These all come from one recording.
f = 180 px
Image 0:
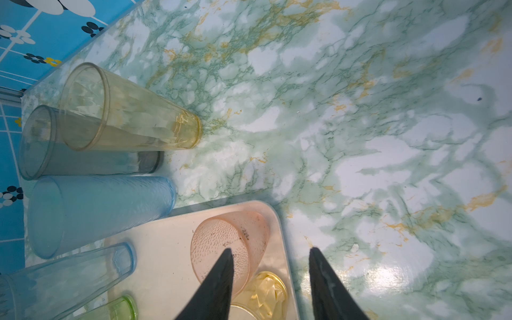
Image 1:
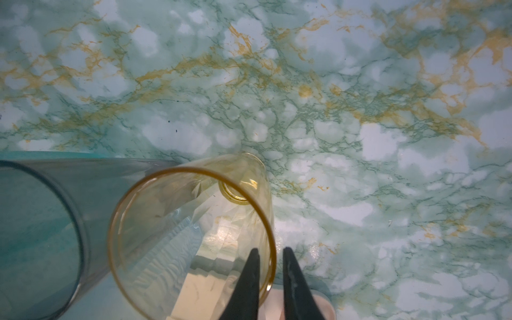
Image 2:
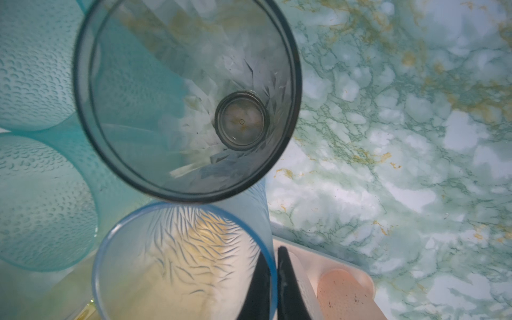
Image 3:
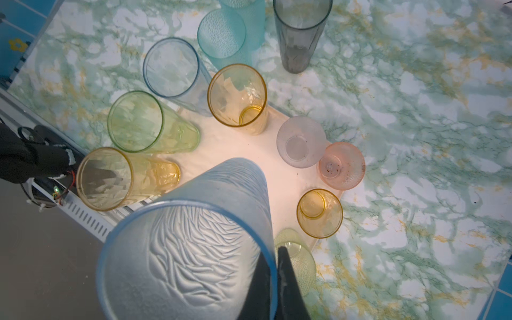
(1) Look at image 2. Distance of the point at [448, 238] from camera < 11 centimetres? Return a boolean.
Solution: false
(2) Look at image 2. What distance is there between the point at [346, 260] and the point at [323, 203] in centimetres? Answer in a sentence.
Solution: It's about 8.0 centimetres.
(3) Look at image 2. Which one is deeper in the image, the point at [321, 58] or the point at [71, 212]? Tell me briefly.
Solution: the point at [321, 58]
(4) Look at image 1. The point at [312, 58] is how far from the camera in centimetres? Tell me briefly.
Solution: Roughly 20.2 centimetres.
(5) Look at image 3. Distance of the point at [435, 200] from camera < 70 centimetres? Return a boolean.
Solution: true
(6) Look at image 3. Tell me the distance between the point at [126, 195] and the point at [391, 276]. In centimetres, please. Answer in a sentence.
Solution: They're about 47.8 centimetres apart.
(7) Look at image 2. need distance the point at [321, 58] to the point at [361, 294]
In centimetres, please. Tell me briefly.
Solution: Straight line: 24.0 centimetres.
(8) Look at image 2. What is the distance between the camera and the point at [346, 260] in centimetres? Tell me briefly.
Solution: Looks like 23.5 centimetres.
